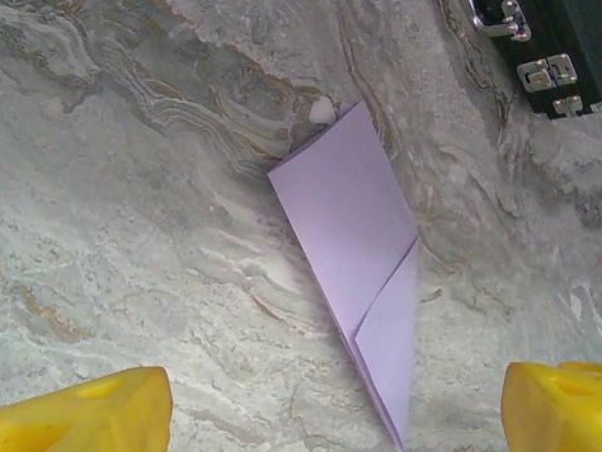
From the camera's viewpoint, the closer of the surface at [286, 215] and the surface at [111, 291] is the surface at [111, 291].
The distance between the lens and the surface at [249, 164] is 25.0 cm.
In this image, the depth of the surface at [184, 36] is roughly 22.8 cm.
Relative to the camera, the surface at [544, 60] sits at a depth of 36.7 cm.
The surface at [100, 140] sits 20.6 cm from the camera.
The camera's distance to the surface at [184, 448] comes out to 22.9 cm.
